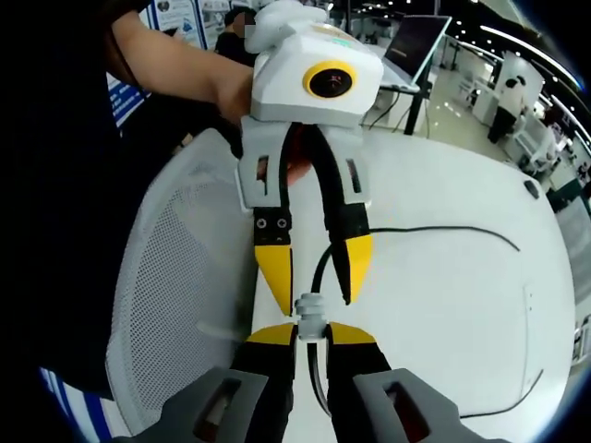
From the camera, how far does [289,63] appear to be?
64 millimetres

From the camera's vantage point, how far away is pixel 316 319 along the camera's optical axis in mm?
110

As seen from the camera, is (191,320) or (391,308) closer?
(191,320)

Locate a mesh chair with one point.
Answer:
(176, 278)

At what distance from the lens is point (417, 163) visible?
0.388m

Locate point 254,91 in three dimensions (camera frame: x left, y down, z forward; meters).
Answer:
(0.027, -0.075, 0.085)

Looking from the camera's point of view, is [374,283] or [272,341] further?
[374,283]

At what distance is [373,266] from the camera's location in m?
0.277

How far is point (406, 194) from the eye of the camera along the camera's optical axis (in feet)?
1.126

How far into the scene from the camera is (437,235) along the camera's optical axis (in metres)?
0.294

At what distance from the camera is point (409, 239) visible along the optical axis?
0.968 feet

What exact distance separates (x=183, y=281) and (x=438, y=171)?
54.8cm

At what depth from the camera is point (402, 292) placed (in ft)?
0.831

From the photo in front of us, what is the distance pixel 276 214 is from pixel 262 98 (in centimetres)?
6.8

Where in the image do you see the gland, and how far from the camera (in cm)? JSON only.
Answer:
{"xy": [309, 313], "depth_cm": 11.2}

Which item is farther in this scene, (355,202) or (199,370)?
(199,370)

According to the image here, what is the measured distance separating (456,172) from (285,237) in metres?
0.508

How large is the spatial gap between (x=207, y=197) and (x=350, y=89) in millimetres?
240

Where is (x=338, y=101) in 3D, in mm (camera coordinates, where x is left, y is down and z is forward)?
(-19, -73, 94)
